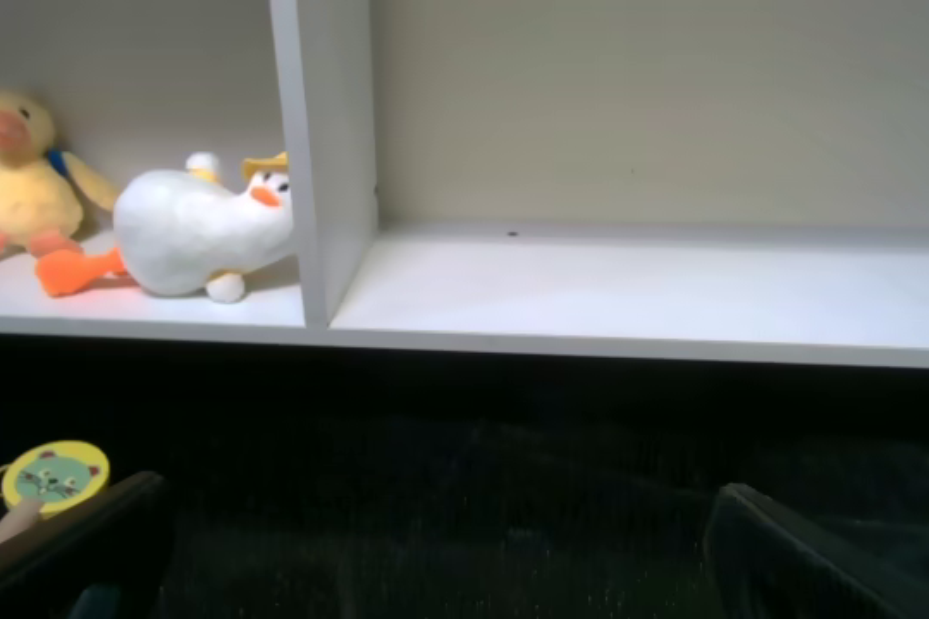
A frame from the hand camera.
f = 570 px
Query: Someone faces the lens and wants the white goose. Starting from the plush yellow duck, which way should they reach, their right or left?
Result: left
Query: Horizontally speaking, is the white goose between the plush yellow duck and the right edge of the image?
Result: yes
